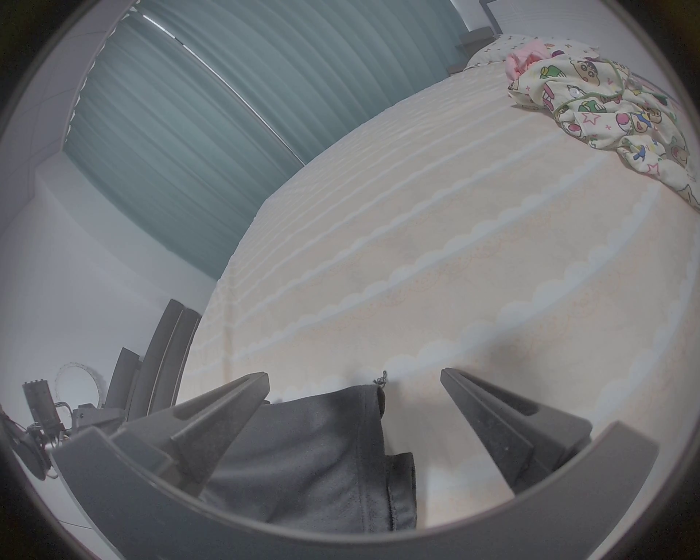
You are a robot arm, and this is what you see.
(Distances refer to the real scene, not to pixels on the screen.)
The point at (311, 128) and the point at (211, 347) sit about 142.8 cm from each other.
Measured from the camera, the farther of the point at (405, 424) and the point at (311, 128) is the point at (311, 128).
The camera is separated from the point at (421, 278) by 15.3 cm.
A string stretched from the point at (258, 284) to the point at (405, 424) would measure 34.7 cm.
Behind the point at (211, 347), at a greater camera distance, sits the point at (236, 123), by 61.8 cm.
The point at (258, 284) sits 35.7 cm from the camera.
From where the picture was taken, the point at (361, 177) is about 35.5 cm away.
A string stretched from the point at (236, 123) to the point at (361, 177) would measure 137.9 cm.
